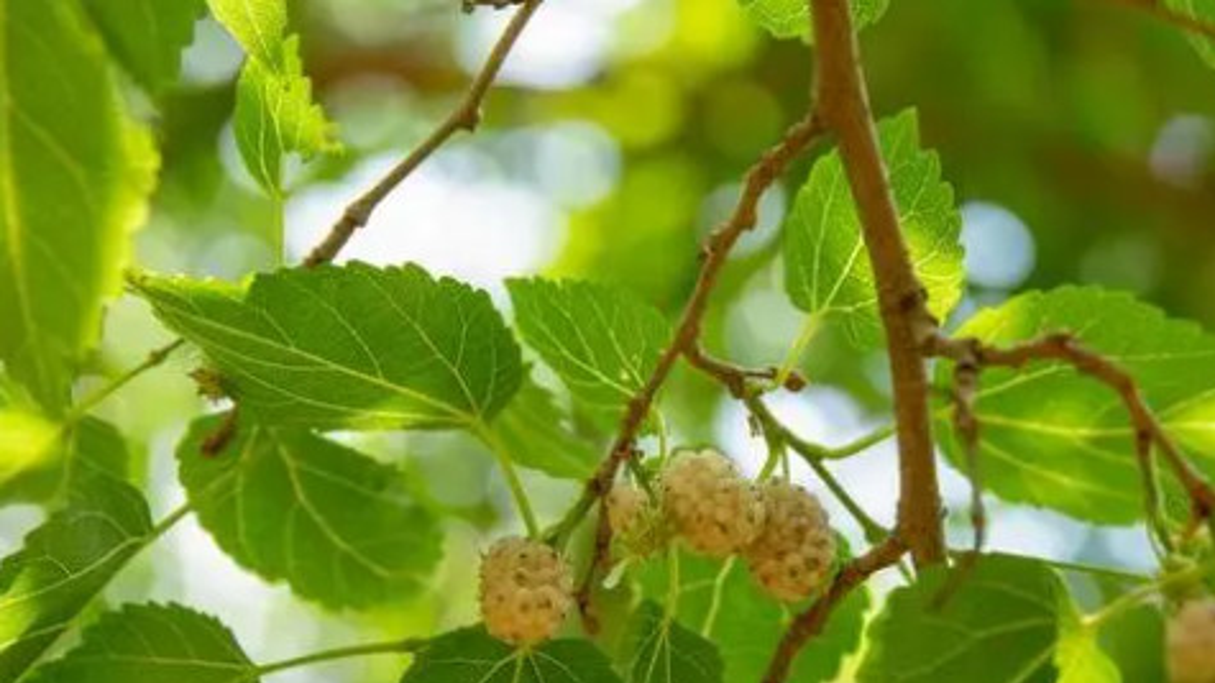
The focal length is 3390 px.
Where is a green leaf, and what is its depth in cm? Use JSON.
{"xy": [1175, 379], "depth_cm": 46.4}
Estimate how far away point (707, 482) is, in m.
0.474
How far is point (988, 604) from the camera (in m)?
0.416
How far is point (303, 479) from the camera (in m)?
0.556
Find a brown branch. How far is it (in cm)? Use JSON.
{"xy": [686, 351], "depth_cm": 47.9}
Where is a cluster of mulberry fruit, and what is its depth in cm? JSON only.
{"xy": [650, 525], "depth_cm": 48.0}
